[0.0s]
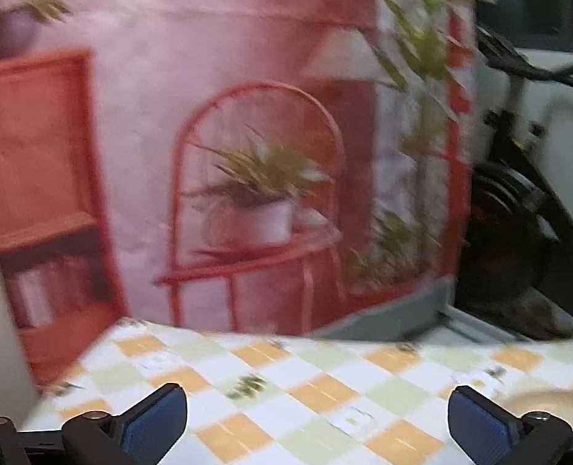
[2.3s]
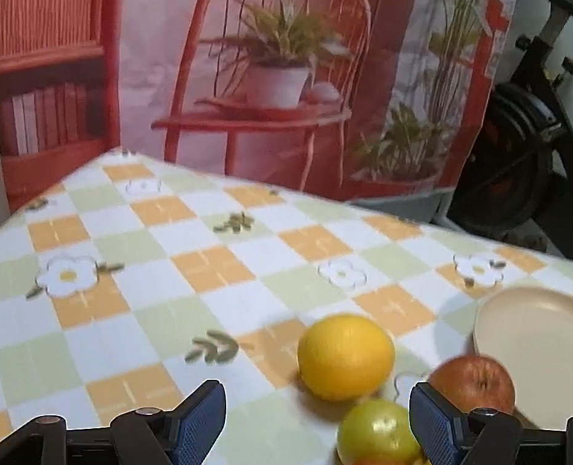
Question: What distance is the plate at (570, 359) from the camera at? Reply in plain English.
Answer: Relative to the camera, the plate at (570, 359) sits at a depth of 13.1 in.

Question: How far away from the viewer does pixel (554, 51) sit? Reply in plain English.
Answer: The camera is separated from pixel (554, 51) by 44.9 in.

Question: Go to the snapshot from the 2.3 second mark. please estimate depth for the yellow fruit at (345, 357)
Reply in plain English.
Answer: Relative to the camera, the yellow fruit at (345, 357) sits at a depth of 10.1 in.

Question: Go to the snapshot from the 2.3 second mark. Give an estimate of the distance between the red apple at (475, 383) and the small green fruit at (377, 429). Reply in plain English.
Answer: The distance of the red apple at (475, 383) from the small green fruit at (377, 429) is about 2.6 in.

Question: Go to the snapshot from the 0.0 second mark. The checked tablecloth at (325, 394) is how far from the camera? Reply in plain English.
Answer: The camera sees the checked tablecloth at (325, 394) at a depth of 18.0 in.

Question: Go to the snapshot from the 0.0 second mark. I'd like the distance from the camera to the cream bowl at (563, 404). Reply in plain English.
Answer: The distance between the lens and the cream bowl at (563, 404) is 14.9 in.

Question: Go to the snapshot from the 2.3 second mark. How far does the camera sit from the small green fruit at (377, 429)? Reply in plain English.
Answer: Relative to the camera, the small green fruit at (377, 429) sits at a depth of 8.6 in.

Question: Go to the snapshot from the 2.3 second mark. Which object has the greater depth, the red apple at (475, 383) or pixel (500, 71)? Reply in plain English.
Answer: Between the red apple at (475, 383) and pixel (500, 71), the more distant from the lens is pixel (500, 71).

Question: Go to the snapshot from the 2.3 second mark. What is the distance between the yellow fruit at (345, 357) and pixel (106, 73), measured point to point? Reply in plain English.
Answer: The segment joining the yellow fruit at (345, 357) and pixel (106, 73) has a length of 25.4 in.

